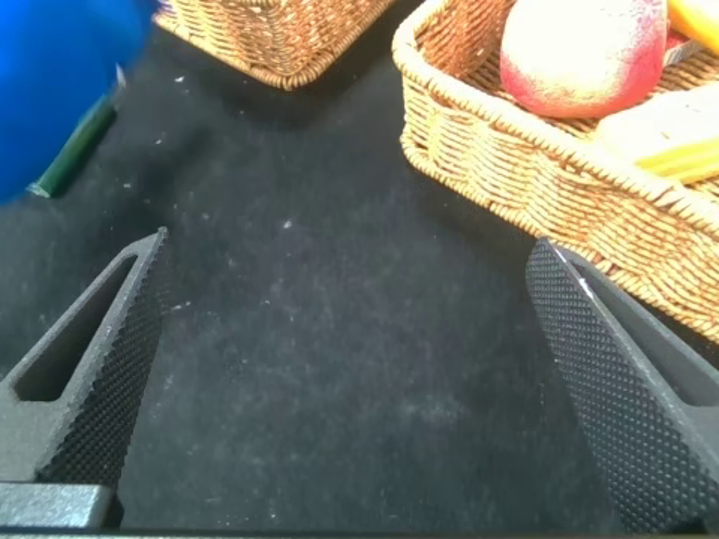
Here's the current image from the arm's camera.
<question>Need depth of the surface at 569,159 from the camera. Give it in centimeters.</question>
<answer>Approximately 19.1 centimeters</answer>
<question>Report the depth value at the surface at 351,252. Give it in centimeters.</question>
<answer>Approximately 25.8 centimeters</answer>
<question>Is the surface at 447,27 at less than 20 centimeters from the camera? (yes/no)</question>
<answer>No</answer>
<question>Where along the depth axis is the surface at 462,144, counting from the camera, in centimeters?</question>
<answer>Approximately 23.5 centimeters</answer>
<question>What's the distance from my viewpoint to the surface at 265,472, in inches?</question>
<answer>Approximately 8.4 inches</answer>
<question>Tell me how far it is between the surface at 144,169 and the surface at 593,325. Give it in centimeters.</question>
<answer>Approximately 28.9 centimeters</answer>
